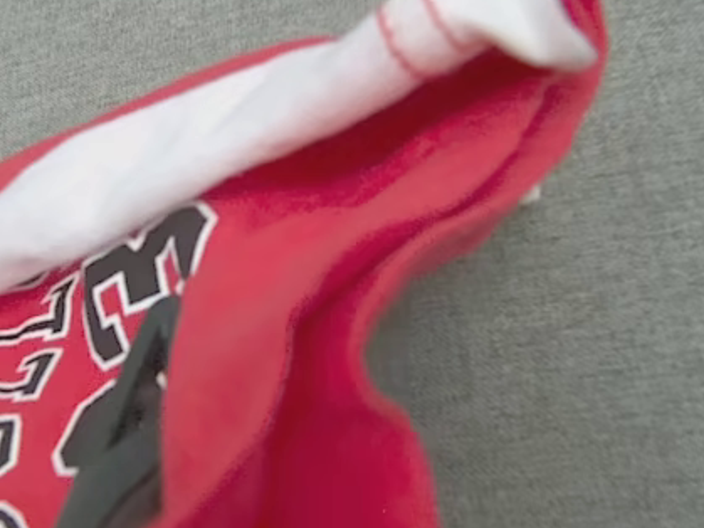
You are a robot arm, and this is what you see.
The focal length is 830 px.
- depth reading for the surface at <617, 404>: 15.5 centimetres
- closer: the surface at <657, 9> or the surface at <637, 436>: the surface at <637, 436>
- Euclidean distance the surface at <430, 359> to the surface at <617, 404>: 3.1 centimetres
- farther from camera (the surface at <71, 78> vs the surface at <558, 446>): the surface at <71, 78>
